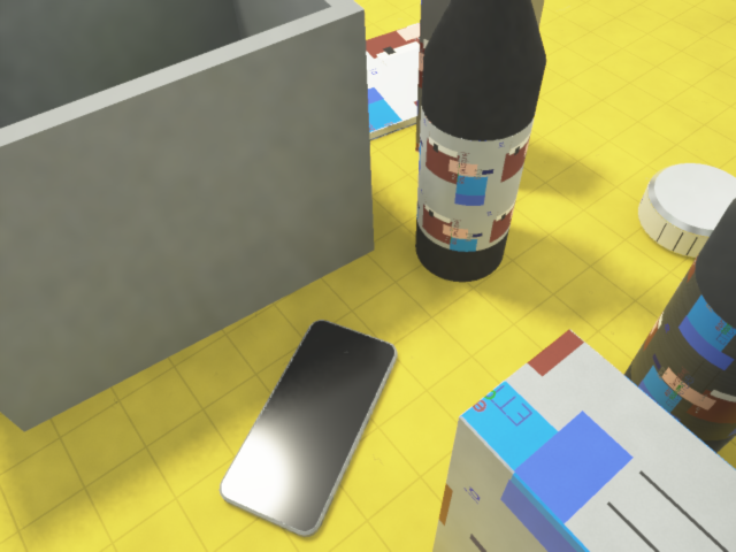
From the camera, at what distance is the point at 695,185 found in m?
0.520

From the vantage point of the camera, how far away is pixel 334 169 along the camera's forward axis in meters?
0.438

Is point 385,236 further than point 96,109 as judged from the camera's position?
Yes

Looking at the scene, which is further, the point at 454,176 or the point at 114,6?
the point at 114,6

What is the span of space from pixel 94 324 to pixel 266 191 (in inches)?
5.67

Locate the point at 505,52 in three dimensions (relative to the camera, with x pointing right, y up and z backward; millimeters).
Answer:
(78, 127, -352)

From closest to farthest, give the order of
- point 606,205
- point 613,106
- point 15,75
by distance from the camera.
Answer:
point 15,75 < point 606,205 < point 613,106

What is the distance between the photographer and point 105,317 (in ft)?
1.352

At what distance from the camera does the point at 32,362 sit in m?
0.403

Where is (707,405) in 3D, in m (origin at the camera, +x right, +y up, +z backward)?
(0.193, -0.074, -0.352)

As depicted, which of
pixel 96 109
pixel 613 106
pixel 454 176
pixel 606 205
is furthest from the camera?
pixel 613 106

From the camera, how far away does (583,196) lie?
1.856 ft

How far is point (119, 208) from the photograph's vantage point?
359mm

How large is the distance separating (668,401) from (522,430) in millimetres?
198

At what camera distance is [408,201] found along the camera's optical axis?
56.9 centimetres

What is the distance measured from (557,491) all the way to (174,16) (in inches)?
17.91

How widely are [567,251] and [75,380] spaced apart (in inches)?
15.70

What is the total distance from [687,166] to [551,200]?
0.379ft

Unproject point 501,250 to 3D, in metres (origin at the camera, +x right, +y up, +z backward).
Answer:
(0.109, 0.021, -0.503)

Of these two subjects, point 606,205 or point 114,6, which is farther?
point 606,205

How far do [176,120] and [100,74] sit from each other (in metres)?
0.200

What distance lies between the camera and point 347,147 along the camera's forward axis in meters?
0.431

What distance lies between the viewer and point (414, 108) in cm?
63.3
